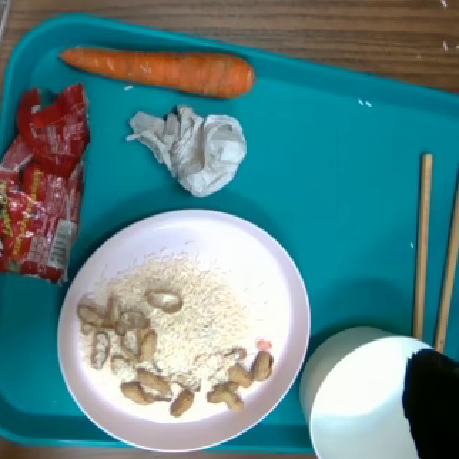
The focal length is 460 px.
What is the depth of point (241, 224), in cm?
33.2
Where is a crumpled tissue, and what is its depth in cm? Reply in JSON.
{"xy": [188, 148], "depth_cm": 30.5}
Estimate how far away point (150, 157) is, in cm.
33.3
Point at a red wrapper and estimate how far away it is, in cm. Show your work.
Position in the image: (33, 203)
Edge pixels: (21, 273), (48, 105)
Apparent size = √((48 − 21)² + (273 − 105)²) = 170 px
Physical size ≈ 11.2 cm
Distance from the camera = focal length × physical size / apparent size = 460 × 11.2 / 170 = 30.3 cm
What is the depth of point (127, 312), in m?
0.332
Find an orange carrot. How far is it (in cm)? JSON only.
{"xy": [156, 70], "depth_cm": 30.4}
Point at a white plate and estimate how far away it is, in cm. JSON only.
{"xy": [184, 329], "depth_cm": 33.9}
